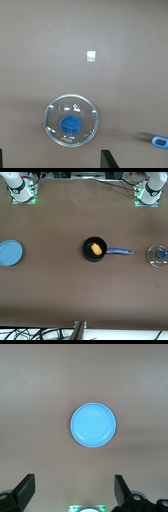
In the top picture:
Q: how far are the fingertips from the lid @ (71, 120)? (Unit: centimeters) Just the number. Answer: 34.3
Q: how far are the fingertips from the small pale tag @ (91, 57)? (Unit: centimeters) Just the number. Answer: 39.3
